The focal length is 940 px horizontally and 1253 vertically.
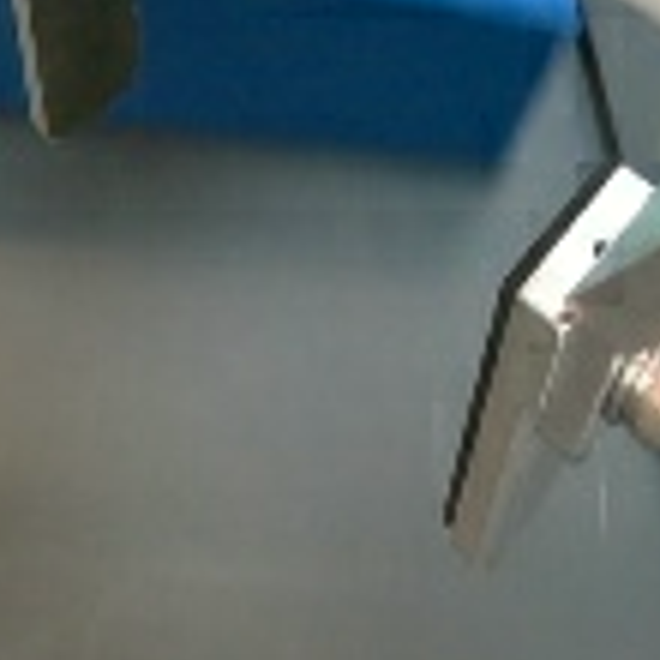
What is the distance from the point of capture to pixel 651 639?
0.261m

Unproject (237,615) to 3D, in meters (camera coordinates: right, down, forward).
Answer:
(-0.023, 0.052, 0.225)

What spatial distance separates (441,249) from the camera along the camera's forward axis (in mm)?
301

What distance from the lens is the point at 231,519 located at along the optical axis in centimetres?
23.6

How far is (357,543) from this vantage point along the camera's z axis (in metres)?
0.245

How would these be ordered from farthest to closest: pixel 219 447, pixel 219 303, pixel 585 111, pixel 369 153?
pixel 585 111 → pixel 369 153 → pixel 219 303 → pixel 219 447

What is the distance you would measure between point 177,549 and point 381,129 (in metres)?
0.126

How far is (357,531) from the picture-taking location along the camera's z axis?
0.808ft

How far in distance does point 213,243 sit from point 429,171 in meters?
0.080

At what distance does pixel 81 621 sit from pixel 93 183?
102mm

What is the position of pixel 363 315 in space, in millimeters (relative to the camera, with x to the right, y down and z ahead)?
(9, -3, 279)

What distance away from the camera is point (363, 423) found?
262mm

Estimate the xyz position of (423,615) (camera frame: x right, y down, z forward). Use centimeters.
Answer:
(2.4, 5.5, 24.1)

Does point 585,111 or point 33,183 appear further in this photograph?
point 585,111

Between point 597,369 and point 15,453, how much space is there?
0.517ft

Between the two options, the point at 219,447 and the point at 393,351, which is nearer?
the point at 219,447

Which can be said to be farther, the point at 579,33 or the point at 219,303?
the point at 579,33

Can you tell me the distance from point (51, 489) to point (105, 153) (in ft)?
0.282

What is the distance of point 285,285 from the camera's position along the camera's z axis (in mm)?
275

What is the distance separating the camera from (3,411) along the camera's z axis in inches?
9.00

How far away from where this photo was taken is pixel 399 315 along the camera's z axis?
0.284 metres

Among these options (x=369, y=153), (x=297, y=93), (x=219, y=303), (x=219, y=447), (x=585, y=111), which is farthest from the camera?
(x=585, y=111)

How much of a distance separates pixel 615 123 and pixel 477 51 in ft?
0.264
